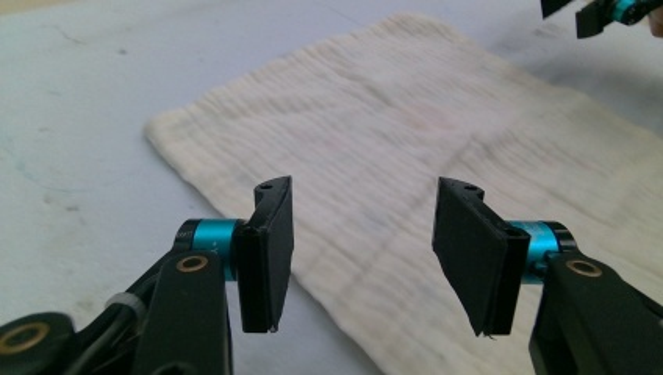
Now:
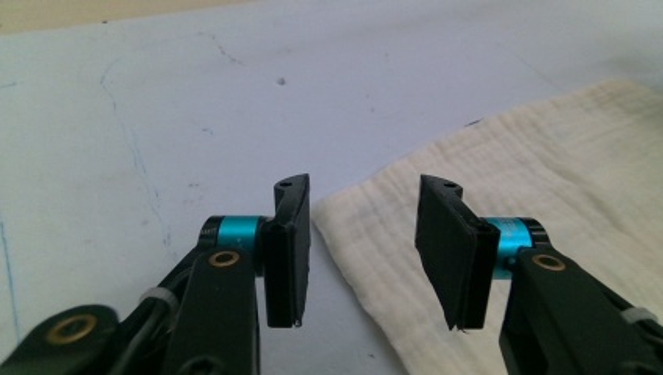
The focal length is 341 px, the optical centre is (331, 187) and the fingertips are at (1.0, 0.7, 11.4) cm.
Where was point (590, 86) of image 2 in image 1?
[380, 19]
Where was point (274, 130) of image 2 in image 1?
[118, 86]
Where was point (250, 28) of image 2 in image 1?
[93, 17]
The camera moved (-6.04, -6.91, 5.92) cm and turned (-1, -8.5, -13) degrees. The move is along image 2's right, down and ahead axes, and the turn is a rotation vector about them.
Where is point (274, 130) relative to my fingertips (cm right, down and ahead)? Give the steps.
Match in image 1: (118, 86)
Lens distortion: small
Corrected for the turn = (118, 86) rotated by (1, 8.5, 13) degrees = (207, 50)
Parallax in y = 50 − 130 = -80 px
Pixels from centre = 50 − 187 = -137 px
Depth = (focal length × move down − pixels from centre × move ahead) ÷ parallax = (341 × (-6.91) − (-137) × 5.92) ÷ (-80) = (-2356.31 − (-811.04)) ÷ (-80) = -1545.27 ÷ (-80) = 19.3 cm
Right of the camera = (x − centre x) × depth ÷ focal length = (274 − 331) × 19.3 ÷ 341 = -3.2 cm
Down from the camera = (y − centre y) × depth ÷ focal length = (130 − 187) × 19.3 ÷ 341 = -3.2 cm
Offset = (right, down, depth) − fingertips = (-3.2, -3.2, 19.3) − (1.0, 0.7, 11.4) = (-4.2, -3.9, 7.9) cm
Would the fingertips close on that exact spot? no
